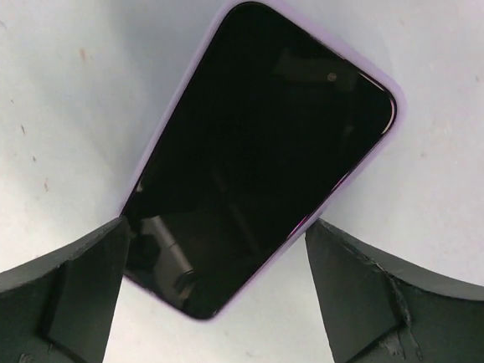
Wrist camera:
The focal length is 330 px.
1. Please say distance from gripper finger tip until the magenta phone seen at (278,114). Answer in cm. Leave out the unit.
6
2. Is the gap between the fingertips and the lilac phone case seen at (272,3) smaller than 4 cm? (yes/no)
No.
